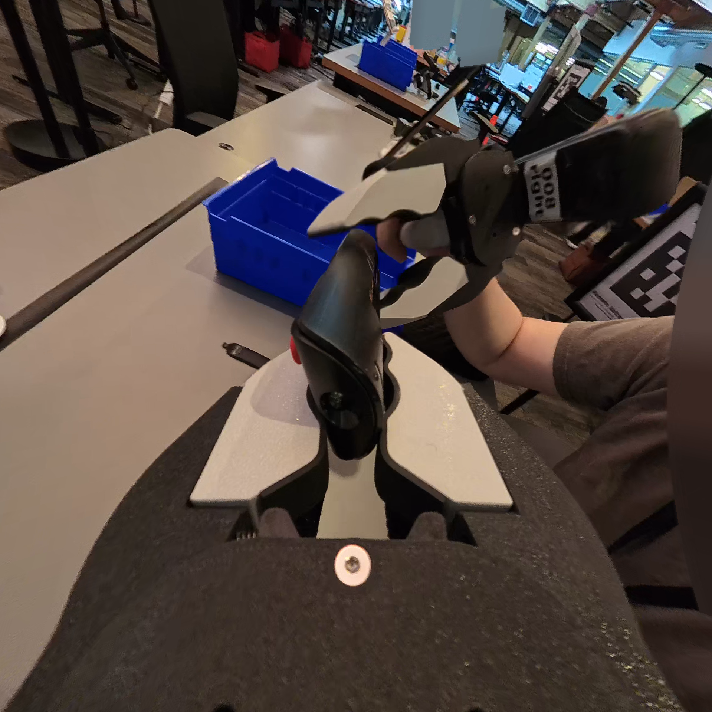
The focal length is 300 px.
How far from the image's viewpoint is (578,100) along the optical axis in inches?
60.13

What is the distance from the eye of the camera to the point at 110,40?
2.093 m

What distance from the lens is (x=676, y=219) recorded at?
58.6cm

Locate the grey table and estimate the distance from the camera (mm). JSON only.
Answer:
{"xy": [115, 385], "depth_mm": 299}

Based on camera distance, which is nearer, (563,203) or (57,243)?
(563,203)

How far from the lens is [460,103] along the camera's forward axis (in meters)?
3.501

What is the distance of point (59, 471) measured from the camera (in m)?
0.245

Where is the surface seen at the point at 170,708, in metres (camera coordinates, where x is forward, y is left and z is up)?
(0.036, 0.022, -0.042)

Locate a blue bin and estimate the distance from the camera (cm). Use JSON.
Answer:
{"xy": [270, 238], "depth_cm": 36.7}

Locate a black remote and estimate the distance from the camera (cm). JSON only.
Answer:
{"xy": [343, 370], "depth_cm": 6.9}

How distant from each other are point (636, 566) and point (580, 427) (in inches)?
65.43

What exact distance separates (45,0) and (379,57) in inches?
56.78

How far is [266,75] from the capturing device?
3492mm

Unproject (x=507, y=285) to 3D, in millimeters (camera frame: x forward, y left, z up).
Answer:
(2404, -1217, 571)

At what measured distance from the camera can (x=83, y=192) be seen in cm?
44.0

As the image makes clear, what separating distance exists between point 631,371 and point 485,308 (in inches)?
6.63

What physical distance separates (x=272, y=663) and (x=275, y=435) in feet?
0.144

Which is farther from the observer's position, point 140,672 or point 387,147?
point 387,147

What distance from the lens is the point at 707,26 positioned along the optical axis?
4275 millimetres

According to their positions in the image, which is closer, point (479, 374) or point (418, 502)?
point (418, 502)
